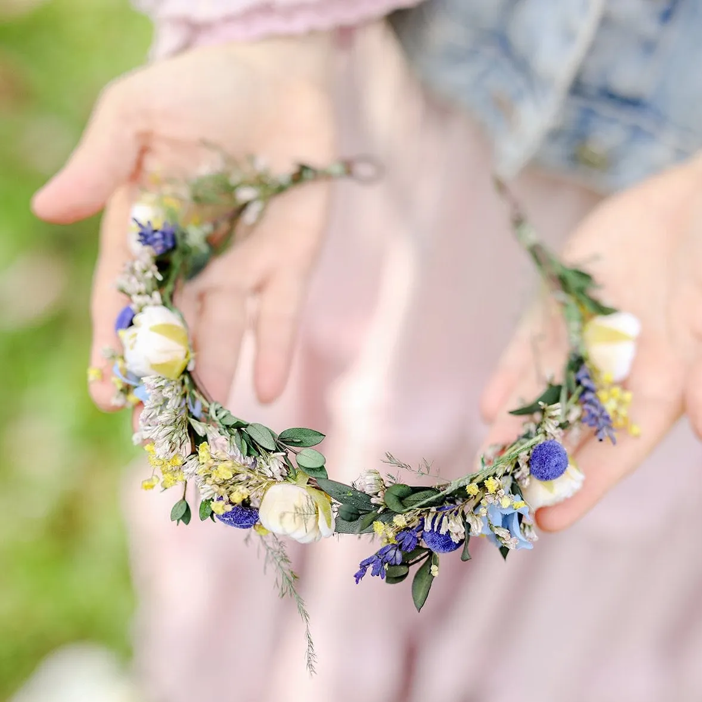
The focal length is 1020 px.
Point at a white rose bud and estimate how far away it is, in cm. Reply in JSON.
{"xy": [157, 343], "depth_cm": 35.5}
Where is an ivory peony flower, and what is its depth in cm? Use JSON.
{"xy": [297, 512], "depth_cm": 32.0}
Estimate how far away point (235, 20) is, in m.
0.407
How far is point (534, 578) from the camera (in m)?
0.514
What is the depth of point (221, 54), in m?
0.414
